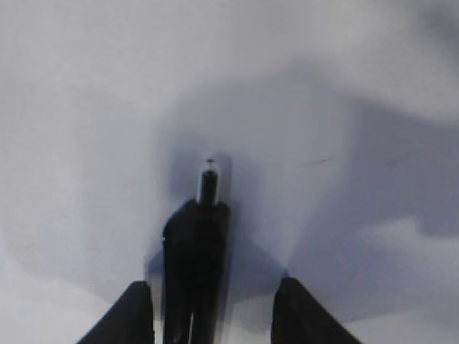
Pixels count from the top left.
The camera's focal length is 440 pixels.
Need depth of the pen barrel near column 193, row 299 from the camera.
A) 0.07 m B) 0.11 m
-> B)
